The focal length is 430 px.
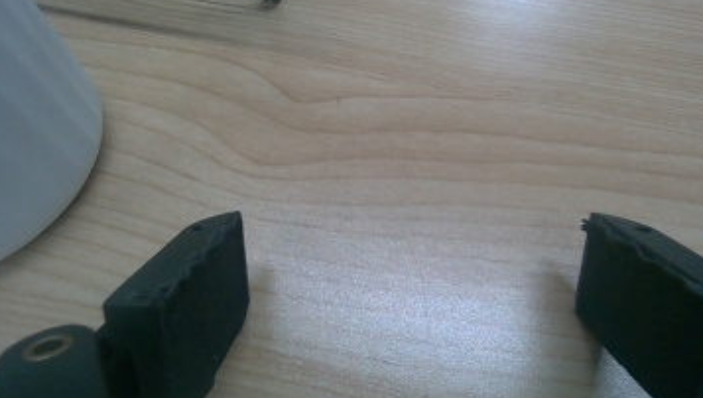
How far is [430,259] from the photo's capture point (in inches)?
4.24

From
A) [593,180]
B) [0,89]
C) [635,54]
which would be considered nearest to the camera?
[0,89]

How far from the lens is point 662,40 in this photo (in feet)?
0.469

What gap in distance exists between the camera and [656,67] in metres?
0.137

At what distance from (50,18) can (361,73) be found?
117 millimetres

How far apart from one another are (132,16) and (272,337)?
0.431 ft

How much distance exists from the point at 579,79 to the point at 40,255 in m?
0.165

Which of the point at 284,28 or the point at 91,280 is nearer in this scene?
the point at 91,280

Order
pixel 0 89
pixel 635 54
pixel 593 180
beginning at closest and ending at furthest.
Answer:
pixel 0 89 → pixel 593 180 → pixel 635 54

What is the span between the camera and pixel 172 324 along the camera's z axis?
2.47 inches

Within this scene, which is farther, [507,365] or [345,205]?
[345,205]

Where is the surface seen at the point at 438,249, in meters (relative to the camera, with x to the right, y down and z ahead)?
(0.022, 0.013, 0.109)

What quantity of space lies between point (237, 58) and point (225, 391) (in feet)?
0.345

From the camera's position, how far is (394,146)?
12.6 centimetres

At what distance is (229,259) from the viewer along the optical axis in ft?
0.270

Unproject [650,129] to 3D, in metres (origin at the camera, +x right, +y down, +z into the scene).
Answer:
(0.091, -0.021, 0.124)

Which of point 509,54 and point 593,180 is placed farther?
point 509,54

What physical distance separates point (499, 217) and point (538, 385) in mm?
42

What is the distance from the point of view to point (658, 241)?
0.071 meters

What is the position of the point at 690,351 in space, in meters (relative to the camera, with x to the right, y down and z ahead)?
(0.050, 0.022, 0.059)

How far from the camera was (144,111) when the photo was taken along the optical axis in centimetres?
13.8

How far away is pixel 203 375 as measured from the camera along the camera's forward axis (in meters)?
0.072
